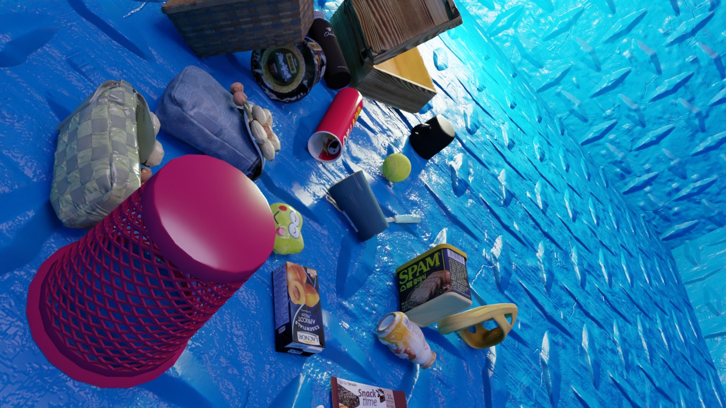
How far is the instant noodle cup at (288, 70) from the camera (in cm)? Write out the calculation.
Opposite edges: (250, 65), (326, 65)
Actual span ≈ 15.1 cm
Span in pixels = 326 − 250 = 76 px
Focal length ≈ 520 px
Depth = focal length × actual span / span in pixels = 520 × 15.1 / 76 = 103.3 cm
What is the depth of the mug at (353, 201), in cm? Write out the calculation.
Opposite edges: (342, 179), (374, 235)
Actual span ≈ 12.4 cm
Span in pixels = √((374 − 342)² + (235 − 179)²) = 64 px
Depth = focal length × actual span / span in pixels = 520 × 12.4 / 64 = 100.8 cm
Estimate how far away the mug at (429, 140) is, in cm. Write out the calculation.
Opposite edges: (413, 149), (449, 122)
Actual span ≈ 11.7 cm
Span in pixels = √((449 − 413)² + (149 − 122)²) = 45 px
Depth = focal length × actual span / span in pixels = 520 × 11.7 / 45 = 135.2 cm
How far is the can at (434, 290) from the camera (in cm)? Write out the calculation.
Opposite edges: (399, 299), (467, 270)
Actual span ≈ 13.6 cm
Span in pixels = √((467 − 399)² + (299 − 270)²) = 74 px
Depth = focal length × actual span / span in pixels = 520 × 13.6 / 74 = 95.6 cm
